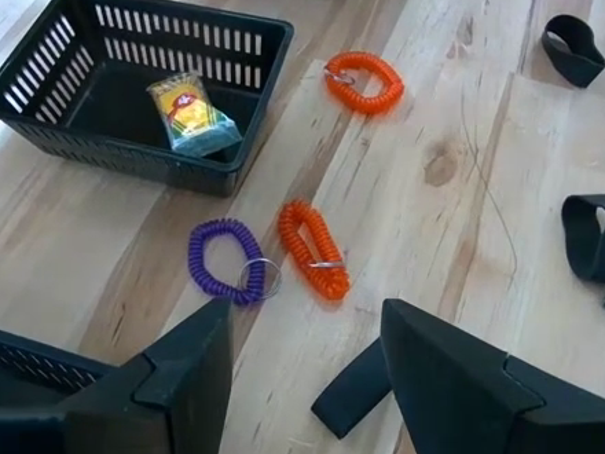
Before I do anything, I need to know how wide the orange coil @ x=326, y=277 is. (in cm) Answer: 2.3 cm
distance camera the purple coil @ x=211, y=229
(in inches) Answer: 10.2 in
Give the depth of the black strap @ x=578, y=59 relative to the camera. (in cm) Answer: 29.8 cm
